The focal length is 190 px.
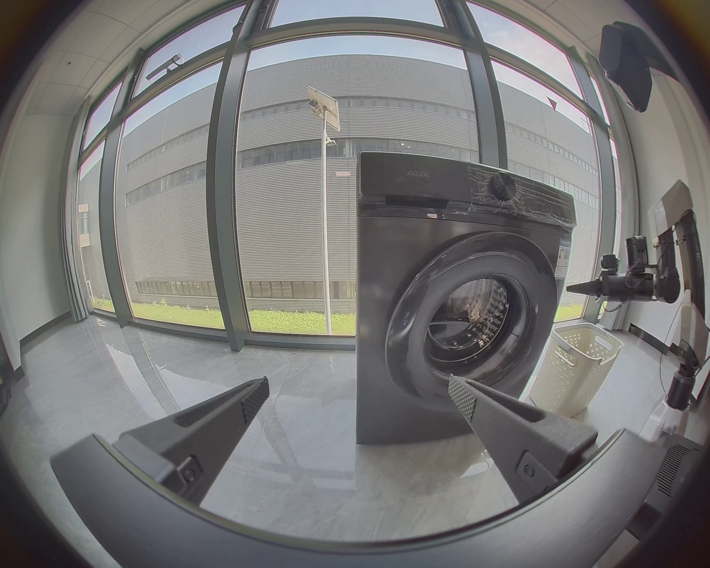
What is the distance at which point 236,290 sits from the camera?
1.008 meters

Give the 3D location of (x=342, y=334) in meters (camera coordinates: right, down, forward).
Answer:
(-0.071, 0.307, 1.135)

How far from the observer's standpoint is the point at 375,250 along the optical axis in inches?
13.75

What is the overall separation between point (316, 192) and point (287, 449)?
1.115 metres

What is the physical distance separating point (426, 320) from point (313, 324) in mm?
856

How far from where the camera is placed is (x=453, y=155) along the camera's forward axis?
2.768 feet

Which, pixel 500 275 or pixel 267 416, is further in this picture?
pixel 267 416

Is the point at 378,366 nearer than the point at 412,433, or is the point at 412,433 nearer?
the point at 378,366

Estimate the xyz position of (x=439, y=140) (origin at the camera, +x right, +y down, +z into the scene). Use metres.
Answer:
(0.452, -0.764, 0.823)

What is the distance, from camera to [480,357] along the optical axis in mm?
489

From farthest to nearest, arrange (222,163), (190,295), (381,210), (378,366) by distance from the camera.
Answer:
(190,295) > (222,163) > (378,366) > (381,210)

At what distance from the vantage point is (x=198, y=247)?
3.275ft

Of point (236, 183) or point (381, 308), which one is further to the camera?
point (236, 183)

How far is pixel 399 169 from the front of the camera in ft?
1.001

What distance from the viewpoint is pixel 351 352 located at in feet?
3.536

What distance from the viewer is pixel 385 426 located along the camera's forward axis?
1.614ft

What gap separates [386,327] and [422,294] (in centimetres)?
10.0

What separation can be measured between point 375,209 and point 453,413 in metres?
0.621

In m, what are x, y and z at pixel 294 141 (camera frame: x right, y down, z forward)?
(-0.314, -0.751, 0.842)

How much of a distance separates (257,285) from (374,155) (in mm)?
1000

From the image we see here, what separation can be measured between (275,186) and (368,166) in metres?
0.812

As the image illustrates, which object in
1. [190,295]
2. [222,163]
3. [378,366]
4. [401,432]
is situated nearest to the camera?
[378,366]

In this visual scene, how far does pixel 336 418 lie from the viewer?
0.648m
